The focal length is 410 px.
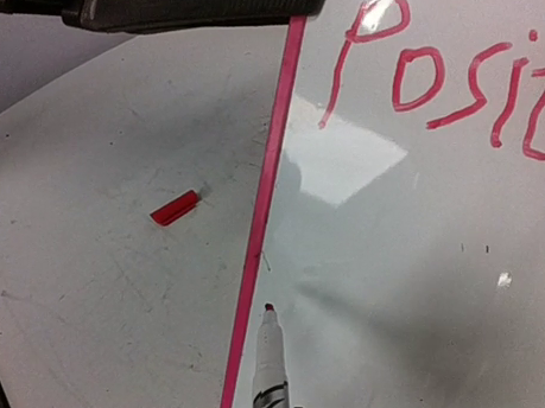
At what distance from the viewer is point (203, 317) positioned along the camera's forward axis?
10.84 inches

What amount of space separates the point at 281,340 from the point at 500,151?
92 mm

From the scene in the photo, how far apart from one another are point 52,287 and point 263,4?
28.4 centimetres

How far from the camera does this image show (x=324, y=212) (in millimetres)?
144

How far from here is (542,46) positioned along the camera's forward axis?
0.105m

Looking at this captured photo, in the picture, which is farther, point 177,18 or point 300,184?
point 300,184

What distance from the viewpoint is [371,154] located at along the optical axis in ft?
0.440

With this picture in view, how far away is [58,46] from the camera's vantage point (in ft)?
1.749

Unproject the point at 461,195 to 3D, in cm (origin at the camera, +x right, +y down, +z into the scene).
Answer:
(6.2, -0.4, 12.4)

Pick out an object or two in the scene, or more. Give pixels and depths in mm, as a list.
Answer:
- marker [268,368]: 106 mm

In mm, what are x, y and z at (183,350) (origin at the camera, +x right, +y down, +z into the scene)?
(-60, 99, 260)

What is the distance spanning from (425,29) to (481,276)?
85 millimetres

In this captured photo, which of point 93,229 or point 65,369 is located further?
point 93,229

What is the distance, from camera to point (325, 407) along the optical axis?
0.519 feet

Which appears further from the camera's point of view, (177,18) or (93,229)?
(93,229)

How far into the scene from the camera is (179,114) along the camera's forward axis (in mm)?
435

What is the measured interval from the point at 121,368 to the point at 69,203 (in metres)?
0.184

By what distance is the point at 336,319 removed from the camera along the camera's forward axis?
5.89 inches
